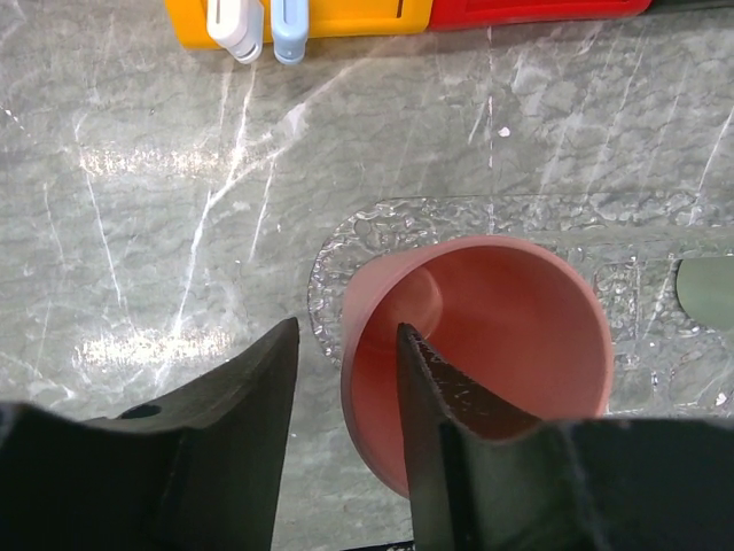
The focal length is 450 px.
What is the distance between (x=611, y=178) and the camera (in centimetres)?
27.8

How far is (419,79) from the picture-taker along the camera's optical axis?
0.827 ft

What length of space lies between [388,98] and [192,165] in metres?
0.114

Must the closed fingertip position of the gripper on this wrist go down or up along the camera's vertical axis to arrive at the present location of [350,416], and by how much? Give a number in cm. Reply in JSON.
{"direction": "down", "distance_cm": 2.3}

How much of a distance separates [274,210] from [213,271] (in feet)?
0.156

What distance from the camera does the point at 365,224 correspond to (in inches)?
10.13

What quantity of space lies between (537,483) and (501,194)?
250 mm

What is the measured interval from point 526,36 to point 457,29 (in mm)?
43

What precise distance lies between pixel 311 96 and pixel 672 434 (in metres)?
0.244

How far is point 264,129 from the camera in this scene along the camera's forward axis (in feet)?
0.796

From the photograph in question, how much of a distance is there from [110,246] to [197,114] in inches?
3.32

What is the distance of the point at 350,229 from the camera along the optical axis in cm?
25.6

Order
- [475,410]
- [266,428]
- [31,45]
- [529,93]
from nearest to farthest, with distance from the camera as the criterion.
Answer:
1. [475,410]
2. [266,428]
3. [31,45]
4. [529,93]

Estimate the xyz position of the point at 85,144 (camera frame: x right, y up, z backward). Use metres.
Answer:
(-0.145, 0.069, -0.230)

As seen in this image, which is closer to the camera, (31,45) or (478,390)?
(478,390)

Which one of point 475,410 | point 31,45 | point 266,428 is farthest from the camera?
point 31,45

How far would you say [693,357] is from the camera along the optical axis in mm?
304

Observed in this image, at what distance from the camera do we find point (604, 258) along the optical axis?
0.283m

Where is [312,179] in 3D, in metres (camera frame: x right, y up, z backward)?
(-0.029, 0.055, -0.250)

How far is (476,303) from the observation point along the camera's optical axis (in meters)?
0.215

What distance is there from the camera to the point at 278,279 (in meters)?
0.254

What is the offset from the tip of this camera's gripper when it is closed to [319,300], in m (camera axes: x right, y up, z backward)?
(-0.021, 0.005, -0.109)

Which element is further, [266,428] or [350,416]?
[350,416]

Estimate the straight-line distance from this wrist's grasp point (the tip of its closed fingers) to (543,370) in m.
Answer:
0.078

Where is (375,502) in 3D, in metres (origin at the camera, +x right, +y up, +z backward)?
(0.006, -0.141, -0.281)

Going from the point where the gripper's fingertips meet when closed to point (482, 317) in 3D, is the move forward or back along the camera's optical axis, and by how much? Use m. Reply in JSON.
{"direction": "forward", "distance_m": 0.063}

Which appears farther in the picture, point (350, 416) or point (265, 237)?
point (265, 237)
